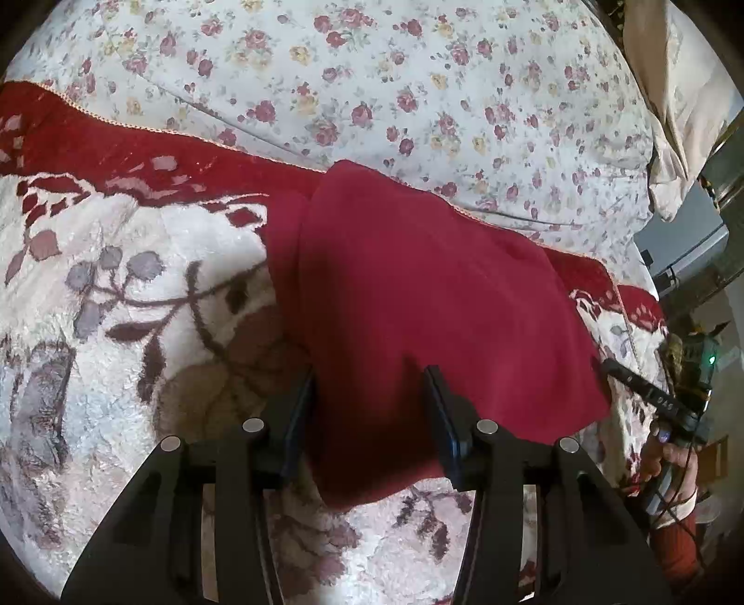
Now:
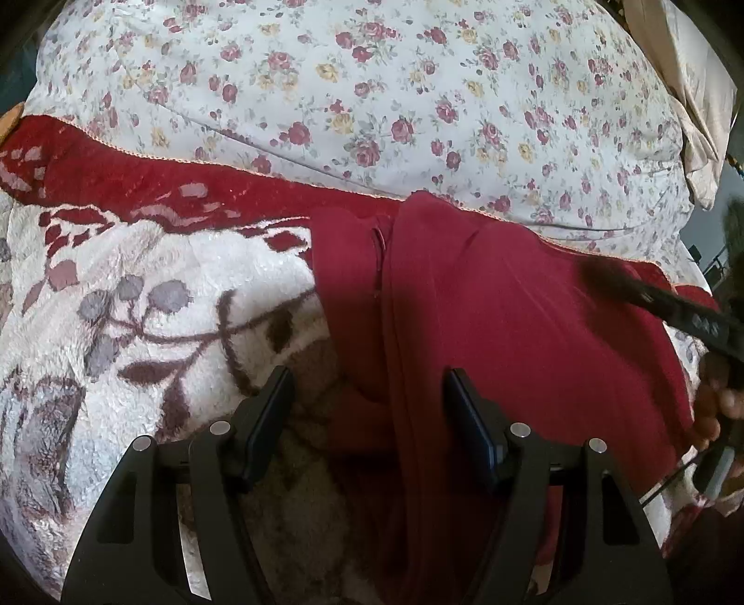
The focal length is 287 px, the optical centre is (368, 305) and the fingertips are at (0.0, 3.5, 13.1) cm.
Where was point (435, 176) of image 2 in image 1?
[387, 159]
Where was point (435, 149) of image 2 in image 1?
[390, 135]
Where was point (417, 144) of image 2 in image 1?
[374, 129]
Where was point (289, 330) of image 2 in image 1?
[244, 296]
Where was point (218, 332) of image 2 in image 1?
[187, 297]
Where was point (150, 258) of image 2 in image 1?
[127, 231]
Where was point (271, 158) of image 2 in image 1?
[237, 132]
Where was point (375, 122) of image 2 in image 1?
[338, 106]
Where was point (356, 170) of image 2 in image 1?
[314, 149]
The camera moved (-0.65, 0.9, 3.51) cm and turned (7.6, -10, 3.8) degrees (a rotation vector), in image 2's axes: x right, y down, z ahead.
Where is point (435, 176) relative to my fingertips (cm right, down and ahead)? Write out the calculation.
In image 1: (387, 159)
Lens distortion: too large to triangulate
Estimated depth ≈ 30.0 cm
Right of the camera ≈ 7.8 cm
Down from the camera ≈ -14.8 cm
Offset = (right, down, depth) − fingertips = (7.8, -14.8, 30.0) − (0.0, 3.5, 13.1) = (7.8, -18.3, 16.9) cm
Between the fingers? no
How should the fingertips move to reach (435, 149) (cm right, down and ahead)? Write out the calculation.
In image 1: (390, 135)
Lens distortion: too large to triangulate
Estimated depth ≈ 28.2 cm
Right of the camera ≈ 7.6 cm
Down from the camera ≈ -17.5 cm
Offset = (right, down, depth) − fingertips = (7.6, -17.5, 28.2) − (0.0, 3.5, 13.1) = (7.6, -21.0, 15.1) cm
Between the fingers? no
